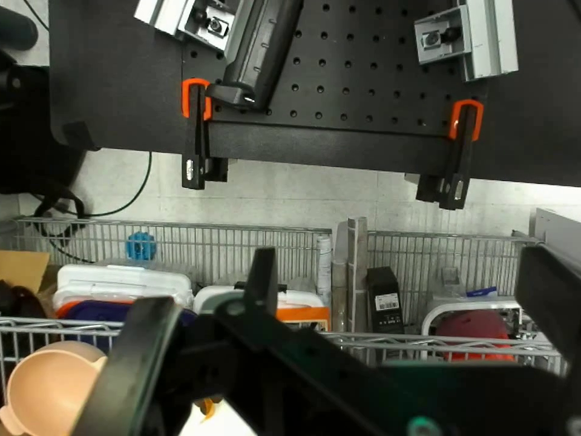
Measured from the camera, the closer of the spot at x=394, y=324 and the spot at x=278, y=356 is the spot at x=278, y=356.
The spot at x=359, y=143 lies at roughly 45.7 cm from the camera.
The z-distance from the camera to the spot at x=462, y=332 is 95.2 cm.
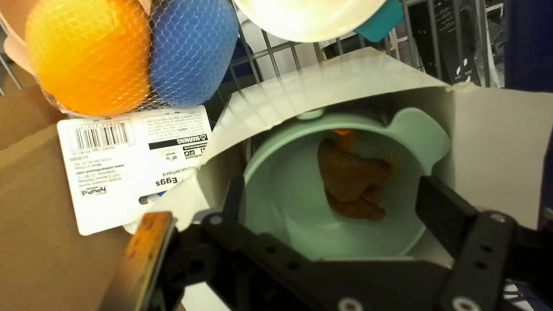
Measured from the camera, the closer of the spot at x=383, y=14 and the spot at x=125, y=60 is the spot at x=125, y=60.
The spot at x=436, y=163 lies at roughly 18.9 cm from the camera.
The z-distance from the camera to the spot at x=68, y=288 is 18.9 cm.
